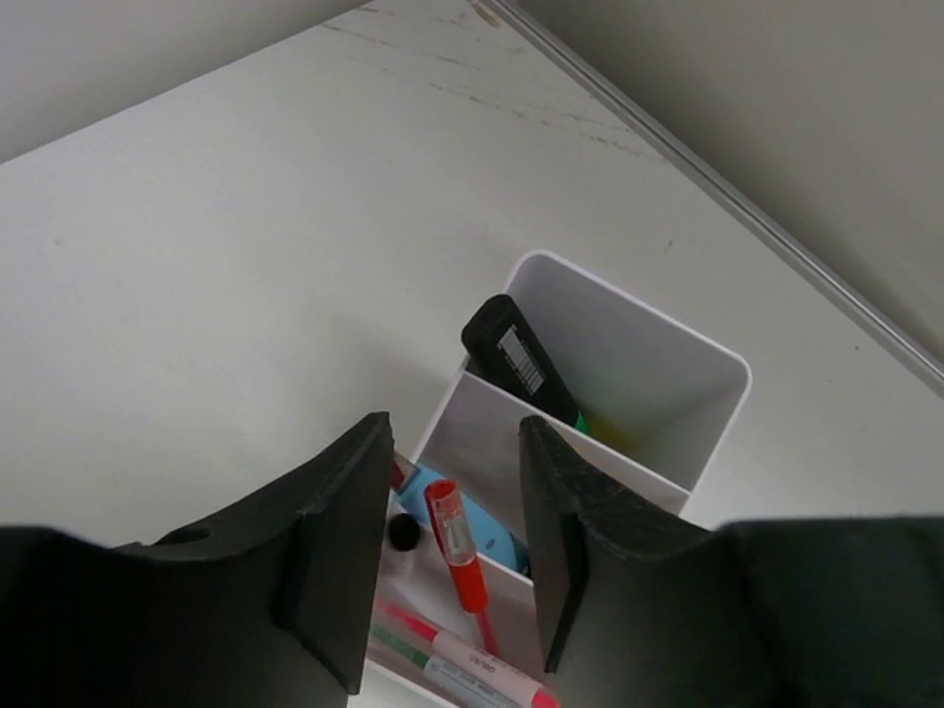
What's the distance from my viewpoint to the pink pen at pixel [490, 670]? (in cm) Use a full sentence. Answer: In camera coordinates, the pink pen at pixel [490, 670] has a depth of 21.4 centimetres.
can u tell if the black highlighter at pixel [509, 357] is left or right of gripper
Use a full sentence. Answer: In this image, the black highlighter at pixel [509, 357] sits on the gripper's right.
closest to fingertips? the white box at pixel [660, 391] / the red pen at pixel [444, 497]
Use a full sentence. Answer: Between the white box at pixel [660, 391] and the red pen at pixel [444, 497], my fingertips are closest to the red pen.
